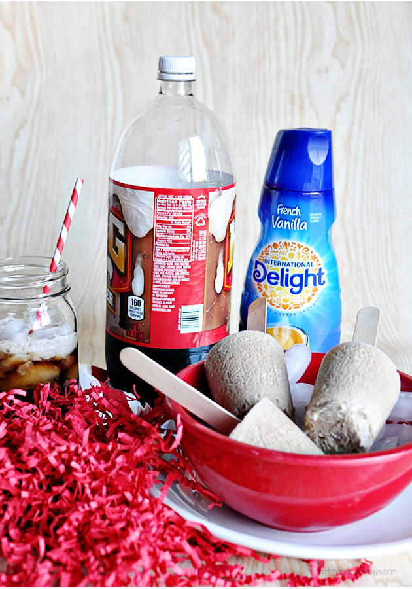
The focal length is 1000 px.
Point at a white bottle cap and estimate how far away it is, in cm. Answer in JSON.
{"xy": [176, 68], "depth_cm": 81.0}
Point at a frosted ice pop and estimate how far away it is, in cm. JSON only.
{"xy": [352, 398], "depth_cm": 65.9}
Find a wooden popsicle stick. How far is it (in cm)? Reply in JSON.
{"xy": [178, 391], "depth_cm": 67.7}
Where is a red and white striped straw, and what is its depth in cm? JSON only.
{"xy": [65, 230], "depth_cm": 80.6}
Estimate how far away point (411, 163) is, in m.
1.108
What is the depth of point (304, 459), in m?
0.627
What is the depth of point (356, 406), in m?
0.656
